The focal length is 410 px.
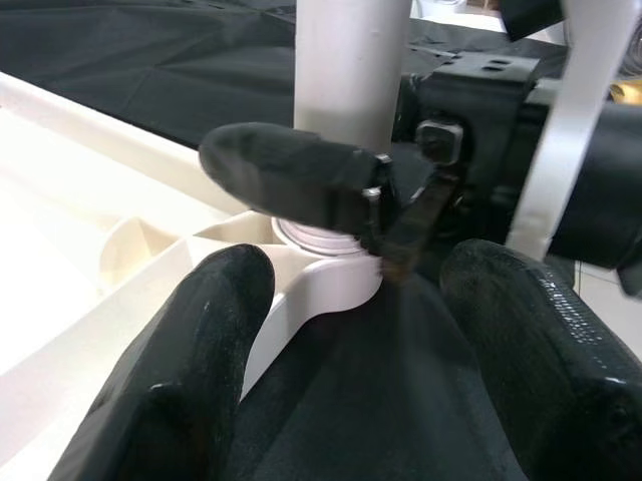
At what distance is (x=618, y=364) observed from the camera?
0.06m

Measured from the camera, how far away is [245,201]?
0.11 metres

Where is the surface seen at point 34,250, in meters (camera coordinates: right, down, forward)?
(-0.130, 0.004, 0.178)

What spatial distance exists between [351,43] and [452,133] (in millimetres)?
39

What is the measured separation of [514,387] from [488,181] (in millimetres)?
60

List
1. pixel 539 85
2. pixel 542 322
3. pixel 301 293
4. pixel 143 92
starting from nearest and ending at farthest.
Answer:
pixel 542 322 → pixel 539 85 → pixel 301 293 → pixel 143 92

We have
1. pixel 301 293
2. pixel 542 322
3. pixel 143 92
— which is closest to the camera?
pixel 542 322

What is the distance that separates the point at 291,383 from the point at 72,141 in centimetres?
16.3

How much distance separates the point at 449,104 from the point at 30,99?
205mm

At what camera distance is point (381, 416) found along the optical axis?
141mm

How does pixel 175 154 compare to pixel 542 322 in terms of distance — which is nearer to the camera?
pixel 542 322

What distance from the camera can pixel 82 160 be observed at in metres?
0.20

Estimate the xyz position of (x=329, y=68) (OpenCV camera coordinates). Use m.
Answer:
(0.001, -0.051, 0.119)

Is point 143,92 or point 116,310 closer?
point 116,310

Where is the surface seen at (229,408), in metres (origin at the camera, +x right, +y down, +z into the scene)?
(-0.016, 0.028, 0.068)

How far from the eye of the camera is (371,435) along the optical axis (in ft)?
0.45

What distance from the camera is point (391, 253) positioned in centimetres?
9.7

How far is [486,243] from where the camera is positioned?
0.304 feet

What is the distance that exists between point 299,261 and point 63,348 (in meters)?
0.08

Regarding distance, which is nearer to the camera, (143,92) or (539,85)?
(539,85)

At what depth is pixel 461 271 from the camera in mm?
93

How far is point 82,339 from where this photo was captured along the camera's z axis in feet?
0.38
